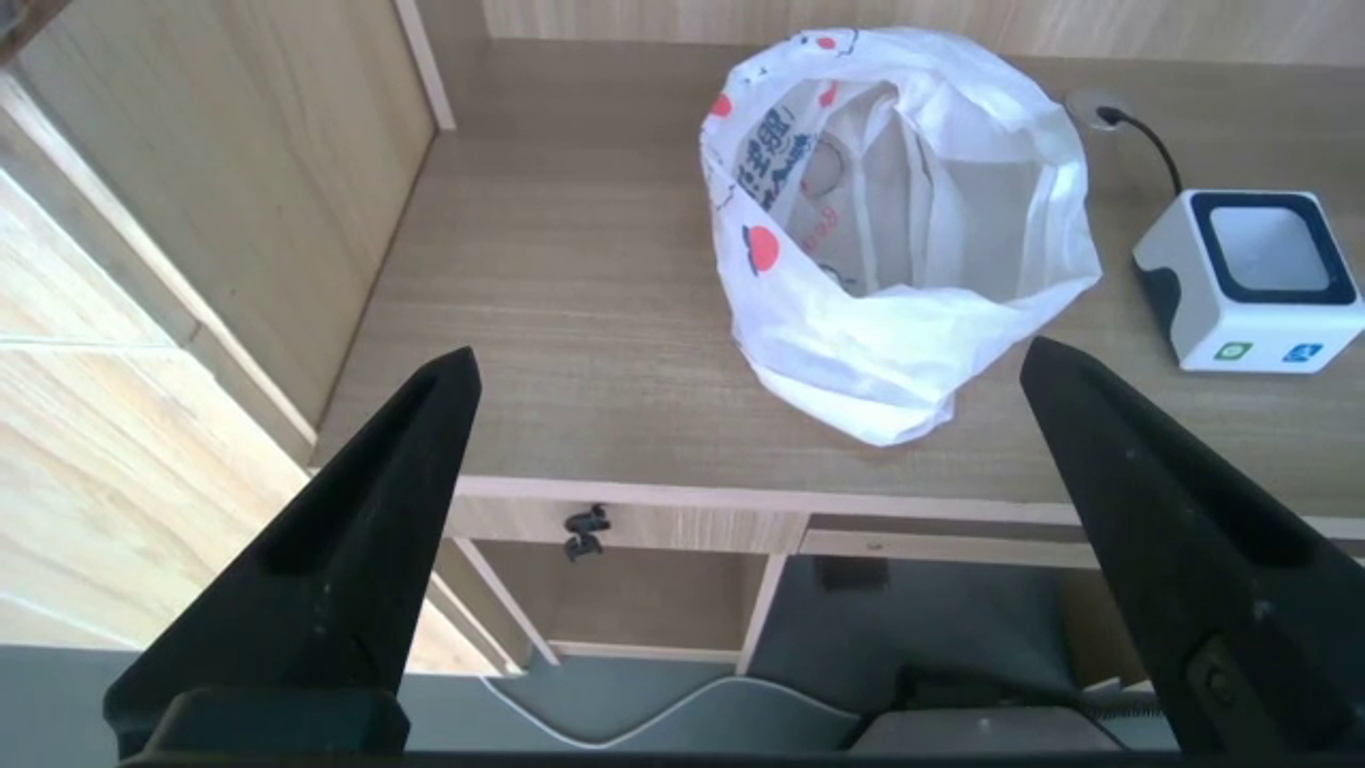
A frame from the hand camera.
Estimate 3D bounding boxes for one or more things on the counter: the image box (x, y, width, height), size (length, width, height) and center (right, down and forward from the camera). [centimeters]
- white plastic bag: [700, 28, 401, 418], [30.9, 27.3, 10.3], [14.6, -12.7, 50.2] cm

